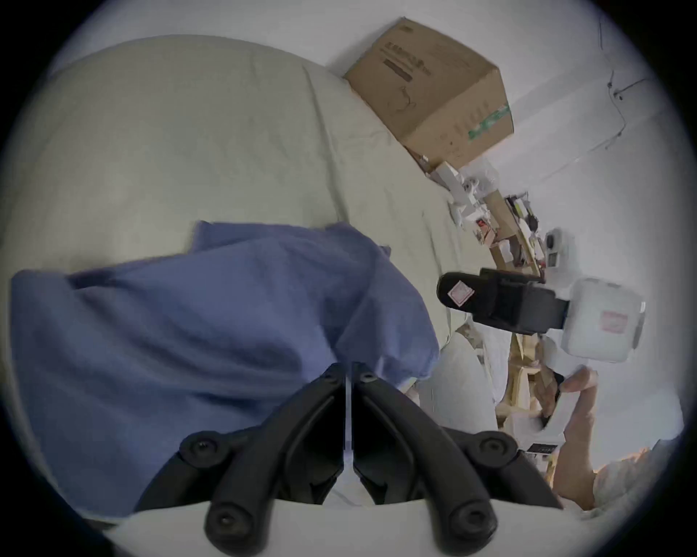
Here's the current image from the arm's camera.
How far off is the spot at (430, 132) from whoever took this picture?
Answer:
In this image, the depth of the spot at (430, 132) is roughly 60.8 cm.
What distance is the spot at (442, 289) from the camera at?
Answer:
The spot at (442, 289) has a depth from the camera of 18.7 cm.
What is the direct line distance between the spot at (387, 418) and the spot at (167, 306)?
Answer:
A string stretched from the spot at (387, 418) to the spot at (167, 306) would measure 15.2 cm.
